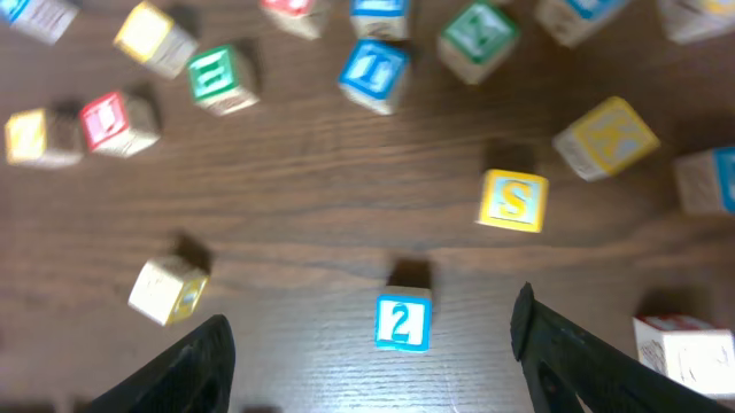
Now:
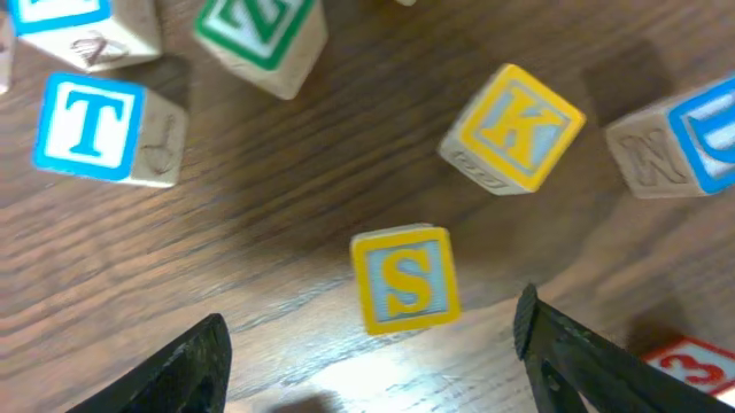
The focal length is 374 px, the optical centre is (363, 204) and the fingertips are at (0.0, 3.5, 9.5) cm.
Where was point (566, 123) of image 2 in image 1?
[646, 141]
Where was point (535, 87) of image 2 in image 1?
[632, 115]
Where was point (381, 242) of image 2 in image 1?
[504, 175]
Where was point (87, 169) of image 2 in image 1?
[361, 89]
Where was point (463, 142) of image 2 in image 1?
[573, 136]
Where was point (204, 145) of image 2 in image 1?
[414, 97]
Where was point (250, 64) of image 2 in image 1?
[464, 58]
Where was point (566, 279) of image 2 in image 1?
[613, 249]
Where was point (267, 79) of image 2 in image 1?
[467, 69]
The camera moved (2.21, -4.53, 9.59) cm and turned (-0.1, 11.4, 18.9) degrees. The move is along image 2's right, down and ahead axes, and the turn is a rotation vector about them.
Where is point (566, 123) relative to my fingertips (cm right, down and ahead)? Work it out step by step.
In image 1: (646, 141)
Lens distortion: small
Corrected for the turn = (646, 141) rotated by (0.1, -11.4, -18.9) degrees = (514, 80)
Disparity in x = 514 - 566 = -52 px
Pixels from centre = 514 - 363 = 151 px
Depth = (focal length × move right - pixels from centre × move ahead) / disparity = (374 × 2.21 - 151 × 9.59) / (-52) = (826.54 - 1448.09) / (-52) = -621.55 / (-52) = 12.0 cm
Right of the camera = (x - centre x) × depth / focal length = (566 - 363) × 12.0 / 374 = 6.5 cm
Down from the camera = (y - centre y) × depth / focal length = (123 - 204) × 12.0 / 374 = -2.6 cm
From the fingertips = (right, down, depth) - fingertips = (6.5, -2.6, 12.0) - (0.0, 3.5, 9.5) = (6.5, -6.1, 2.5) cm
Is that point where the fingertips would close? no
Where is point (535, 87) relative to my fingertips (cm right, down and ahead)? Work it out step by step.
In image 1: (632, 115)
Lens distortion: small
Corrected for the turn = (632, 115) rotated by (0.1, -11.4, -18.9) degrees = (496, 61)
Disparity in x = 496 - 535 = -39 px
Pixels from centre = 496 - 363 = 133 px
Depth = (focal length × move right - pixels from centre × move ahead) / disparity = (374 × 2.21 - 133 × 9.59) / (-39) = (826.54 - 1275.47) / (-39) = -448.93 / (-39) = 11.5 cm
Right of the camera = (x - centre x) × depth / focal length = (535 - 363) × 11.5 / 374 = 5.3 cm
Down from the camera = (y - centre y) × depth / focal length = (87 - 204) × 11.5 / 374 = -3.6 cm
From the fingertips = (right, down, depth) - fingertips = (5.3, -3.6, 11.5) - (0.0, 3.5, 9.5) = (5.3, -7.1, 2.0) cm
Is that point where the fingertips would close? no
